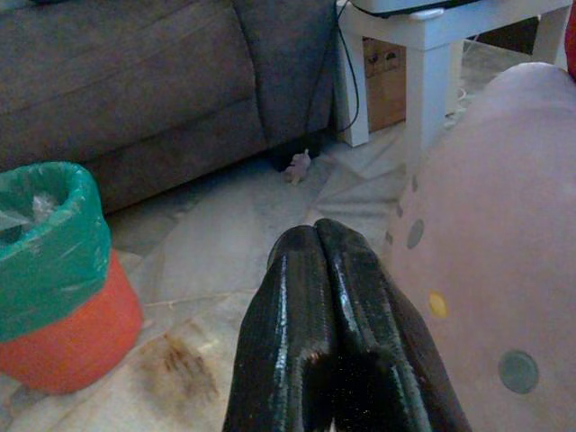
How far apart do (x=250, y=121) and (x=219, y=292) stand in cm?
39.3

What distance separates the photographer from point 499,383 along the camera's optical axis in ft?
1.17

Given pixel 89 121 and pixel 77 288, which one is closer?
pixel 77 288

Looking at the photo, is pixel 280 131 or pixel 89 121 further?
pixel 280 131

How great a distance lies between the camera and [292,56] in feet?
2.62

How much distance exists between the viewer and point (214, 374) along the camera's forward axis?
0.57m

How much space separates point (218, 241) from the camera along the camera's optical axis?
80.7cm

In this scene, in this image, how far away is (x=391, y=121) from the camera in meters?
1.06

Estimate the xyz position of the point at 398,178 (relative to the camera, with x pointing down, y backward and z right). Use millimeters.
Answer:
(-85, -857, 250)

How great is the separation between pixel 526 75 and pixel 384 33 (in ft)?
0.94

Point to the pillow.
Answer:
(486, 271)

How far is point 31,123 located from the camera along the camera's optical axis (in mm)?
621

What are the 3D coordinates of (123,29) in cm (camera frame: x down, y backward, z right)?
(-32.4, -63.4, -29.3)

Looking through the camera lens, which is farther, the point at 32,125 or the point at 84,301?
the point at 32,125

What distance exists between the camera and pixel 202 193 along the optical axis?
960 mm

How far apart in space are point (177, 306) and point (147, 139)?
1.152ft

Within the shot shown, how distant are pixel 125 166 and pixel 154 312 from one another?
0.32m

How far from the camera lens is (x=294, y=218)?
2.687ft
